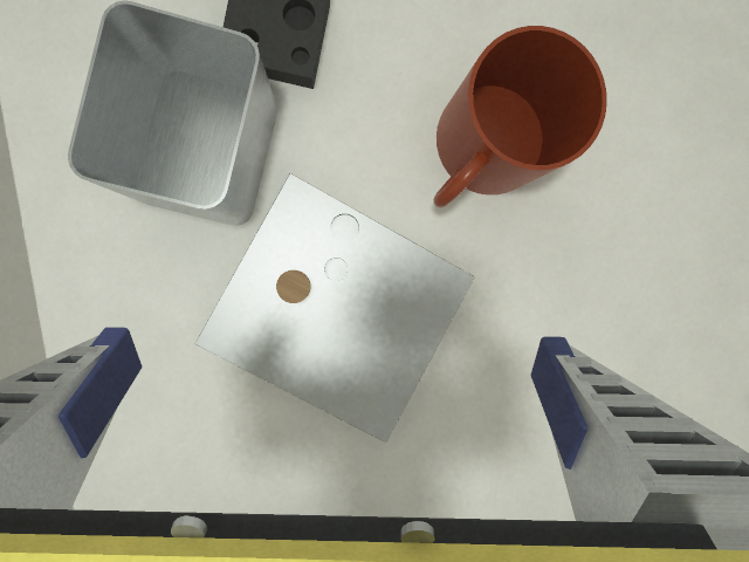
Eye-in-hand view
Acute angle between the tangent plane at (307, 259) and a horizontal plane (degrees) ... 0
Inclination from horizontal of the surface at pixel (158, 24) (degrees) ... 90
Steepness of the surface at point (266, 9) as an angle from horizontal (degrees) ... 0
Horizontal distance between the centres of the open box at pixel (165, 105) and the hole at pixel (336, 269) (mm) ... 133
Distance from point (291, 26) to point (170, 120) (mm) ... 114
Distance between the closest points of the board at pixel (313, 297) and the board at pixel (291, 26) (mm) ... 68
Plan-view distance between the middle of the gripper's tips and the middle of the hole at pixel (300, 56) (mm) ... 181
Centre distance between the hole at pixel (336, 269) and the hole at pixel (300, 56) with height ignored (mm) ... 157
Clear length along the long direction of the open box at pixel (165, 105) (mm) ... 100
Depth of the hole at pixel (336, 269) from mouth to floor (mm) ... 6
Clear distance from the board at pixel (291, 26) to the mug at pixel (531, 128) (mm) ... 100
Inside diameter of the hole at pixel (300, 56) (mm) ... 13
